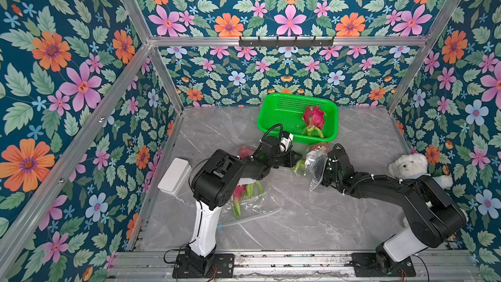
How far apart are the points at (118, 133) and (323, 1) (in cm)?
90.3
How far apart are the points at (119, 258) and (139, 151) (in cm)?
39.2
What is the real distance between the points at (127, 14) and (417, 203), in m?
1.106
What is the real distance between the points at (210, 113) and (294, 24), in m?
0.633
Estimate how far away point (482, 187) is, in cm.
73.4
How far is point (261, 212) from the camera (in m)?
0.806
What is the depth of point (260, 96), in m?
1.192
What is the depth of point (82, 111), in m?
0.653
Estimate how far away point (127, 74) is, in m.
0.797
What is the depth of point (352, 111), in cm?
121.9
